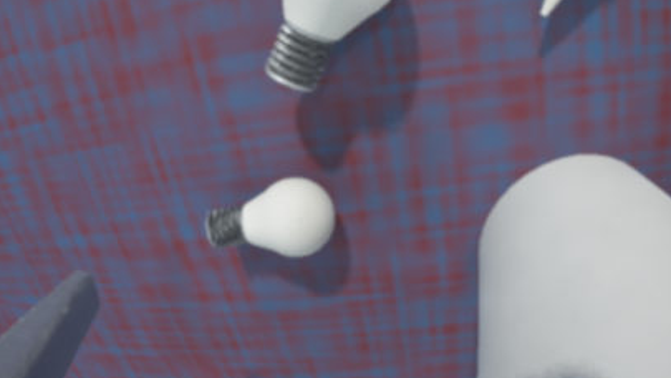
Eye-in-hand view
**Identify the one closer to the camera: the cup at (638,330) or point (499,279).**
the cup at (638,330)

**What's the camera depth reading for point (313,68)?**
~0.114 meters

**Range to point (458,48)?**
~0.125 meters

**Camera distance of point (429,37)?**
~0.125 meters

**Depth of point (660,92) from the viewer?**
~0.123 meters

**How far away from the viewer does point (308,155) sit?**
~0.144 meters

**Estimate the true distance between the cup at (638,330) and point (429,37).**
~0.087 meters

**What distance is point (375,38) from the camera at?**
~0.126 meters

